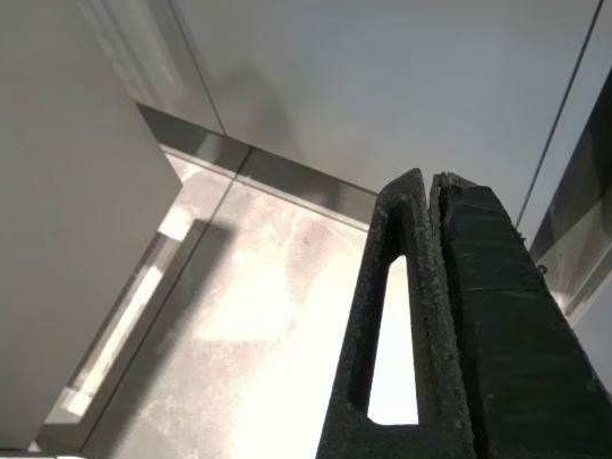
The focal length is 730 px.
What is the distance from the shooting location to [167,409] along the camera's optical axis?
0.81 metres

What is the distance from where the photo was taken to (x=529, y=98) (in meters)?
0.51

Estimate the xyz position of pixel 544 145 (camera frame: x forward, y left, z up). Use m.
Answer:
(0.556, -0.187, 0.065)

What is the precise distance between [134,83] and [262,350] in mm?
318

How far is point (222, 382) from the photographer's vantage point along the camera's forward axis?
0.81 metres

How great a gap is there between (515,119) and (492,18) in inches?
4.25

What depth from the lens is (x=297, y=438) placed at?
0.79 meters

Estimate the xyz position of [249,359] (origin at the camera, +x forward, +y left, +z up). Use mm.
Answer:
(818, 59, -144)

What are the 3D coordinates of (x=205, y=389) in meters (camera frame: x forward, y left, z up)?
(0.814, 0.107, -0.174)

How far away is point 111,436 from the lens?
810mm

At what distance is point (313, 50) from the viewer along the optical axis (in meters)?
0.58

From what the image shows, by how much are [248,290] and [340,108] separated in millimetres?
280

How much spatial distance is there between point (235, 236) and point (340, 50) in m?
0.35

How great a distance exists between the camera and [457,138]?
606mm

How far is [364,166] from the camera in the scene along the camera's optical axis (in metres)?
0.73

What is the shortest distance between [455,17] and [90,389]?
0.58m

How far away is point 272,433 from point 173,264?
0.23 metres

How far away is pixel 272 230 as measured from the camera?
863mm
